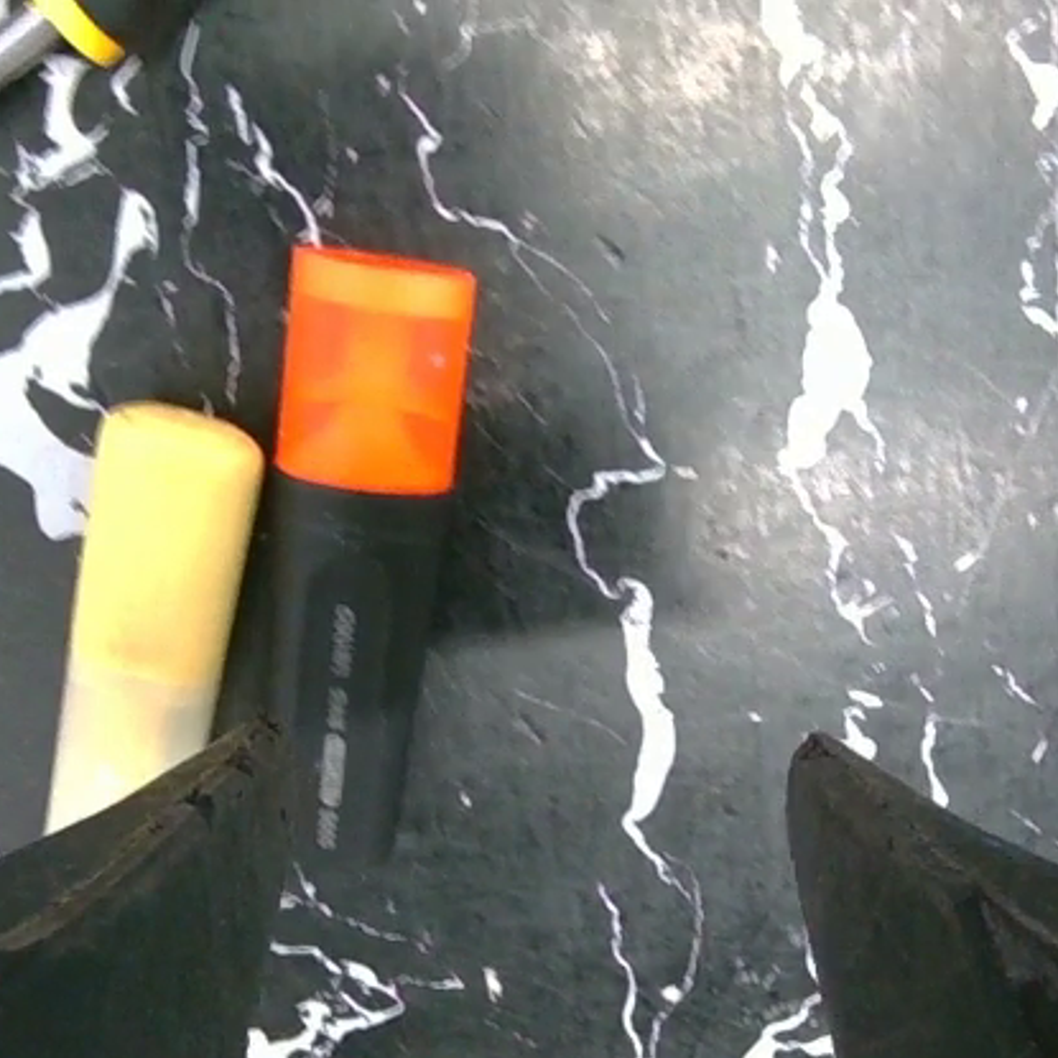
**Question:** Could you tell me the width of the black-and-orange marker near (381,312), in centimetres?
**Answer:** approximately 2.7 centimetres

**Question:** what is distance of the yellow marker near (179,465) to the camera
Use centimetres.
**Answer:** approximately 16.2 centimetres

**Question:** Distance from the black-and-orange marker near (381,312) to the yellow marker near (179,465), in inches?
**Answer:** approximately 1.5 inches

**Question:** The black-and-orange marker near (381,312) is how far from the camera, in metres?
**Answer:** approximately 0.155 metres

